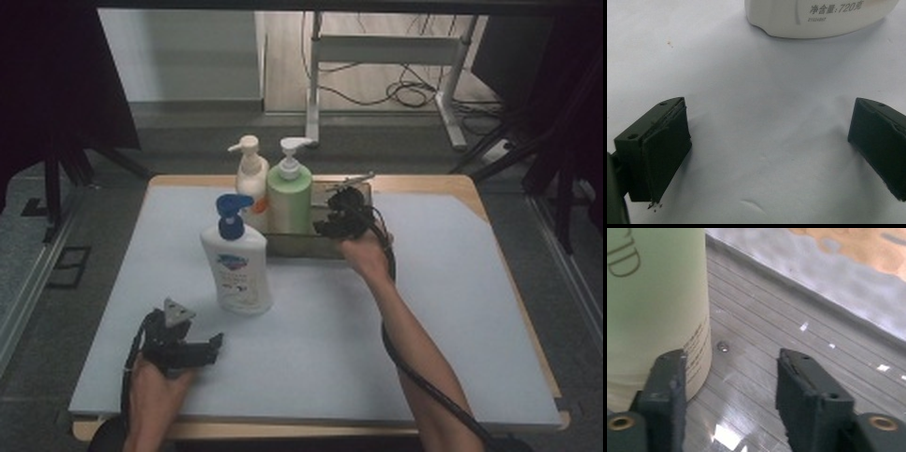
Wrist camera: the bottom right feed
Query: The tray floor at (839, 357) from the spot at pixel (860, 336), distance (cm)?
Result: 2.1 cm.
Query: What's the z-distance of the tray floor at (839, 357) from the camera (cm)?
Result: 19.5 cm.
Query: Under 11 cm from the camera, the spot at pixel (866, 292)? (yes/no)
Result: No.
